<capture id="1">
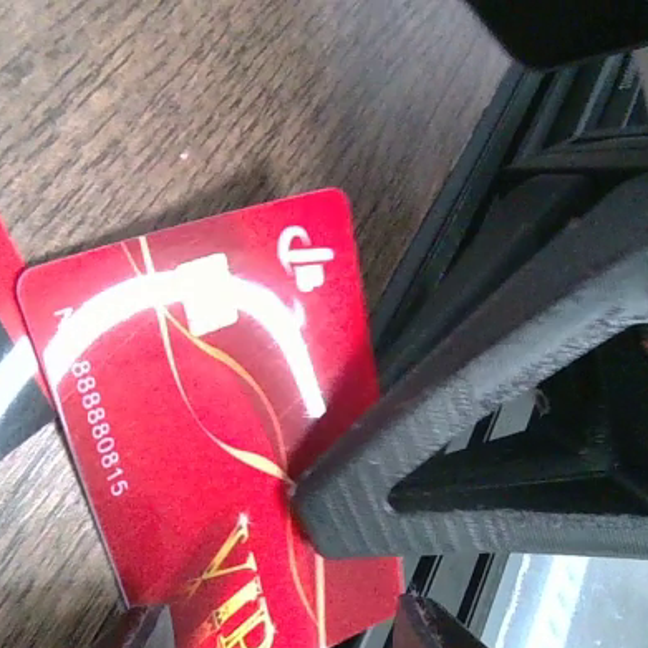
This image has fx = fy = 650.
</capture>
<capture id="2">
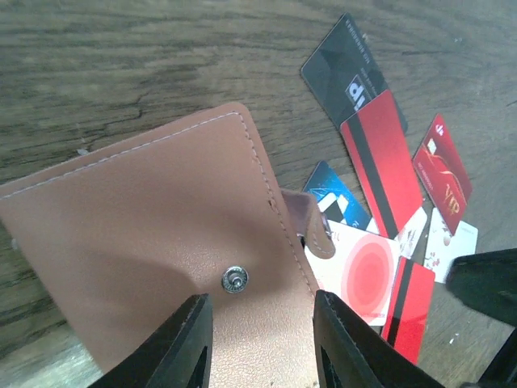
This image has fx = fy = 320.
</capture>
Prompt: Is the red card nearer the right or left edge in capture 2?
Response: right

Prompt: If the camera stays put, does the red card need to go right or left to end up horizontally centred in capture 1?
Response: right

